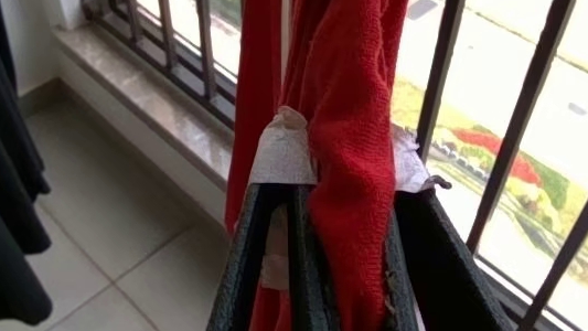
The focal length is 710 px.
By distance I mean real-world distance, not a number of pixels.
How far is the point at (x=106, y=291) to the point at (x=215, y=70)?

Approximately 0.55 metres

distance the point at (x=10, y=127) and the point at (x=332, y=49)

Approximately 0.96 metres

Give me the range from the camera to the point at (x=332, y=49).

Approximately 0.10 metres

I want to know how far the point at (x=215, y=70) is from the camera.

Approximately 1.54 metres

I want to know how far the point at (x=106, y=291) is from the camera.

Approximately 1.59 metres

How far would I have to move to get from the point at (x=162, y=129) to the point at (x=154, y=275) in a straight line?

Approximately 0.34 metres

